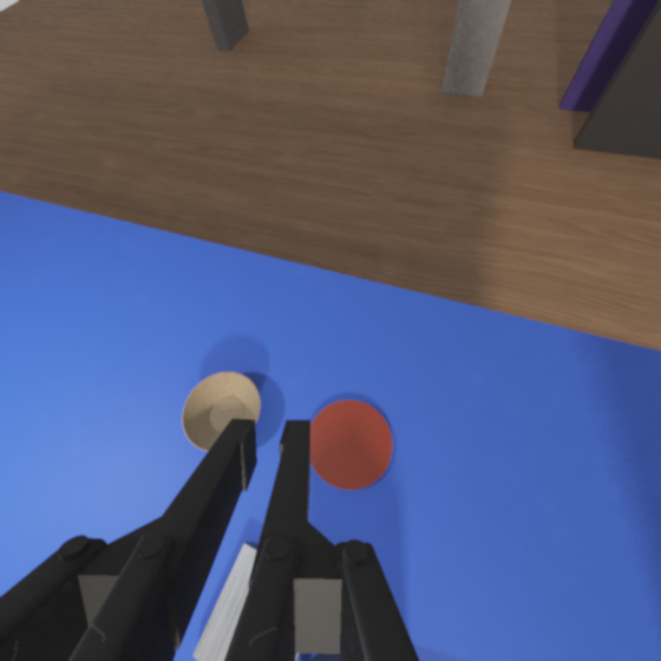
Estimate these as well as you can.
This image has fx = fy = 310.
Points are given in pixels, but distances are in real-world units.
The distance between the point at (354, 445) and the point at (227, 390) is 16.1 cm.
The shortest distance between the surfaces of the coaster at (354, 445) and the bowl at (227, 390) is 5.7 cm.
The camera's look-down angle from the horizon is 63°.
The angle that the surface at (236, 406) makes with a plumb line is 89°.
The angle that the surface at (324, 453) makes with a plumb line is 90°.
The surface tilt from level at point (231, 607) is 0°.
